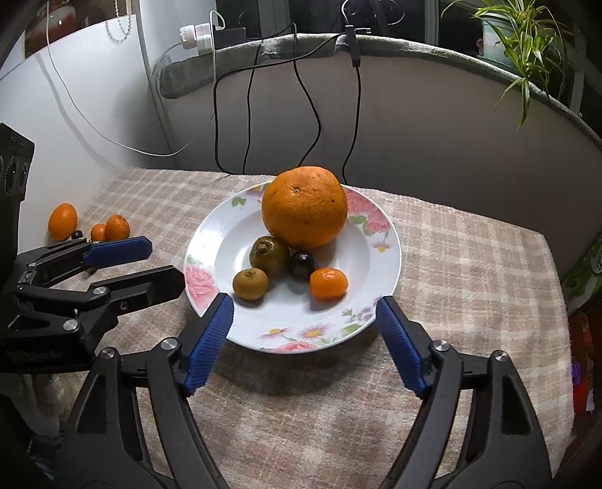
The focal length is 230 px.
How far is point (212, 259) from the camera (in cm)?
19.1
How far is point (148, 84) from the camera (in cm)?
38.1
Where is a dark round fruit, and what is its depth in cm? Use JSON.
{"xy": [301, 263], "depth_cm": 17.7}
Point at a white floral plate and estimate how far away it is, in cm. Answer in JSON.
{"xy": [287, 321], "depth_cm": 15.4}
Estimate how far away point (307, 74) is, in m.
0.305
